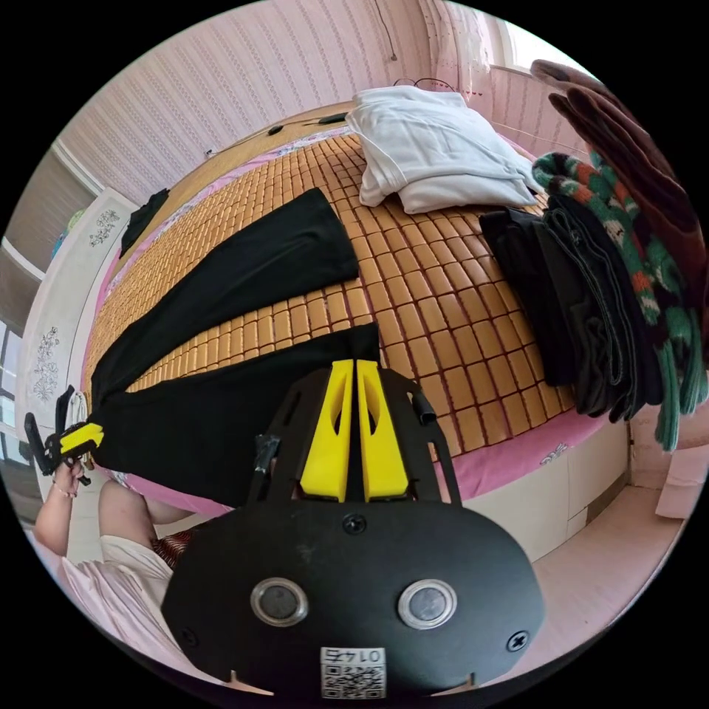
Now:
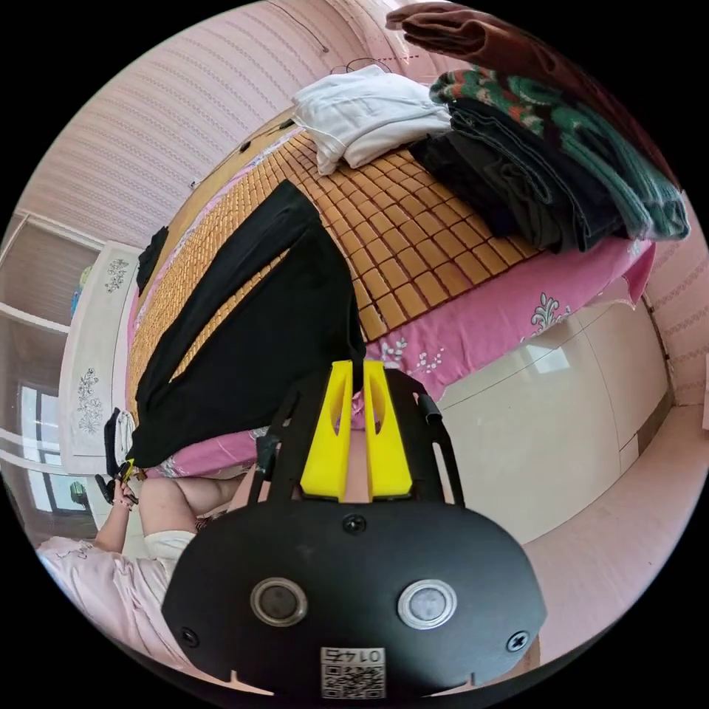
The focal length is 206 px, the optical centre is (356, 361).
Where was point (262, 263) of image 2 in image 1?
[263, 302]
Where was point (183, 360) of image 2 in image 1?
[146, 375]
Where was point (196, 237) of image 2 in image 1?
[191, 218]
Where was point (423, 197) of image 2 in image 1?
[487, 298]
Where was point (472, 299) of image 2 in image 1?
[504, 447]
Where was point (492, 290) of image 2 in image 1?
[524, 440]
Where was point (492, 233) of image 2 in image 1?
[545, 376]
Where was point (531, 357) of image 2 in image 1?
hidden
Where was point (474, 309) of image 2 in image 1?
[502, 457]
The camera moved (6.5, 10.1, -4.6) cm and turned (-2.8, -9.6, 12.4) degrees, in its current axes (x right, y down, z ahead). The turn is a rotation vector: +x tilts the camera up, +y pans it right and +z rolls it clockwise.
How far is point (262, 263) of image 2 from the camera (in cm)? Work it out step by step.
Same point in image 1: (263, 302)
Lens distortion: too large to triangulate
Depth by eye ≈ 30.9 cm
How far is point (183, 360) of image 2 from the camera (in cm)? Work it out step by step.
Same point in image 1: (146, 375)
Lens distortion: too large to triangulate
Depth by eye ≈ 40.2 cm
